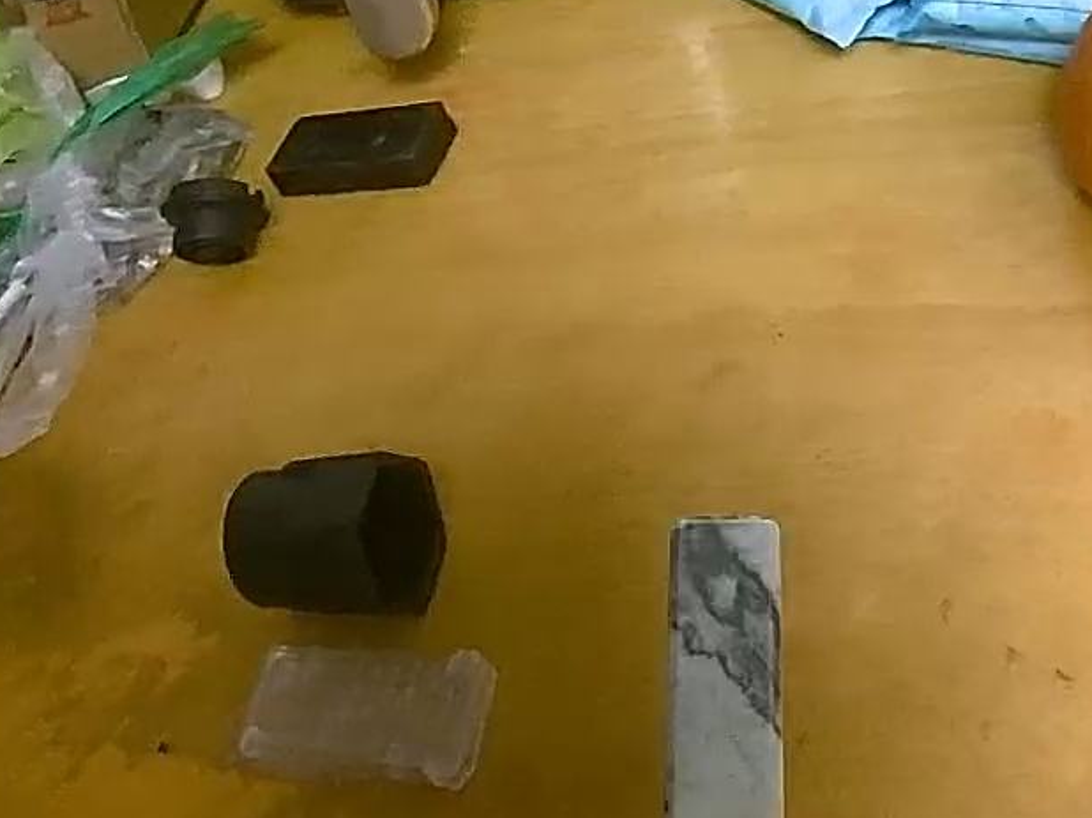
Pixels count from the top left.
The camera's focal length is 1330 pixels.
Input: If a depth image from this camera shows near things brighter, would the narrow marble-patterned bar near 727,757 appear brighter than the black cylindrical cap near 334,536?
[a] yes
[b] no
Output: [a] yes
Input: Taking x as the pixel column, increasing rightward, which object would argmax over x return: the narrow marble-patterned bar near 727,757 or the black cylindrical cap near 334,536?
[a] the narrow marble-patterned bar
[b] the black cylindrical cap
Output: [a] the narrow marble-patterned bar
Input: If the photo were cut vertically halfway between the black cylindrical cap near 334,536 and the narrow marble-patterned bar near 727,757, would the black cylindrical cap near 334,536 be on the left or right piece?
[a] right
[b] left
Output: [b] left
